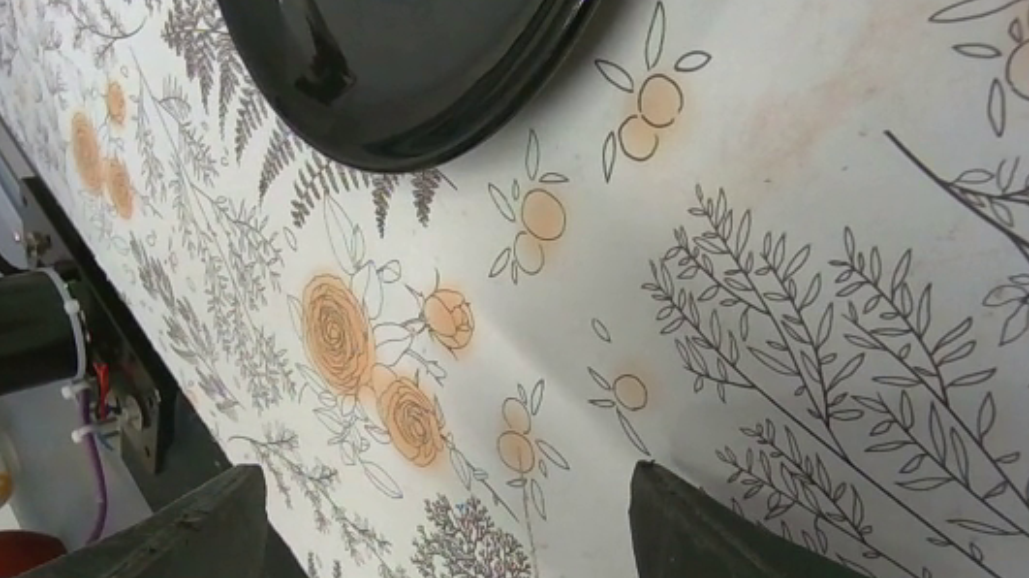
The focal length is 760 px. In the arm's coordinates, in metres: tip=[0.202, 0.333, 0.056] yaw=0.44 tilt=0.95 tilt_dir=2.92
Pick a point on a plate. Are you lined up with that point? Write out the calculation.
Plate: pixel (396, 30)
Where the gripper would land if it went straight down: (583, 425)
Error right in the picture: about -0.048 m
Error up in the picture: about 0.086 m
Picture right, in the arm's axes = (cos(yaw), sin(yaw)) = (cos(0.44), sin(0.44)) = (0.905, 0.426)
Picture up, in the arm's axes = (-sin(yaw), cos(yaw)) = (-0.426, 0.905)
Move = error right * picture right + error up * picture up = -0.048 * (0.905, 0.426) + 0.086 * (-0.426, 0.905) = (-0.080, 0.057) m
Goal = tip + move = (0.202, 0.333) + (-0.080, 0.057) = (0.122, 0.390) m
Length of the move = sqrt((-0.080)^2 + 0.057^2) = 0.098 m
Lined up (within 0.02 m)? 0.098 >= 0.02, so no
